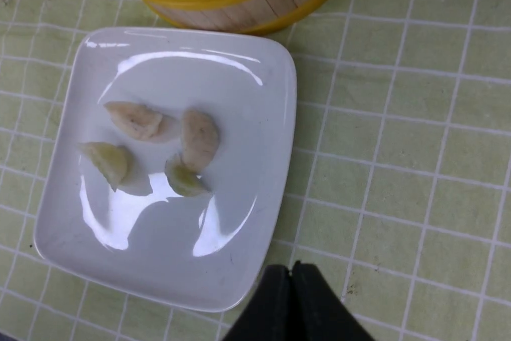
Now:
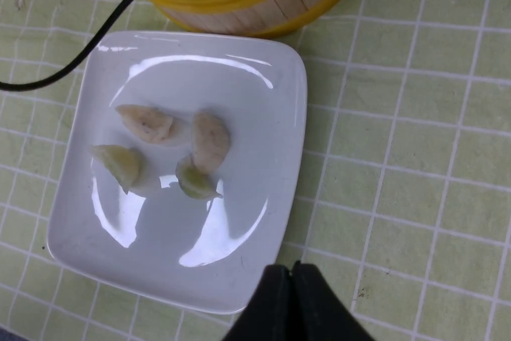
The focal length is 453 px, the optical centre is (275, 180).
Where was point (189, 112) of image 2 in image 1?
[179, 109]
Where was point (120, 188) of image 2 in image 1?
[108, 185]
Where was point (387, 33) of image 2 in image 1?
[376, 31]
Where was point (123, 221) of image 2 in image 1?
[112, 219]
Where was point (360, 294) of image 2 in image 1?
[349, 291]
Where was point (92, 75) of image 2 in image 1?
[80, 72]
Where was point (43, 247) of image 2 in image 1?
[30, 245]
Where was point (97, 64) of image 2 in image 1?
[85, 60]
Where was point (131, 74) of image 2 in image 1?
[119, 71]
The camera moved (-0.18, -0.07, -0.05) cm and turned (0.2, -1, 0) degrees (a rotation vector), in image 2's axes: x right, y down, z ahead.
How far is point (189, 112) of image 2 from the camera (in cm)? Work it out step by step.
Match in image 1: (179, 109)
Lens distortion: small
With the camera's turn undone = (179, 109) rotated by (-0.2, 1, 0) degrees = (187, 111)
Disparity in x = 187 - 189 = -2 px, too small to triangulate
Depth ≈ 42.1 cm
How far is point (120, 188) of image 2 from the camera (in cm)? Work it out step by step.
Match in image 1: (108, 185)
Lens distortion: small
With the camera's turn undone = (108, 185) rotated by (-0.2, 1, 0) degrees = (117, 187)
Disparity in x = 117 - 120 = -3 px, too small to triangulate
Depth ≈ 43.6 cm
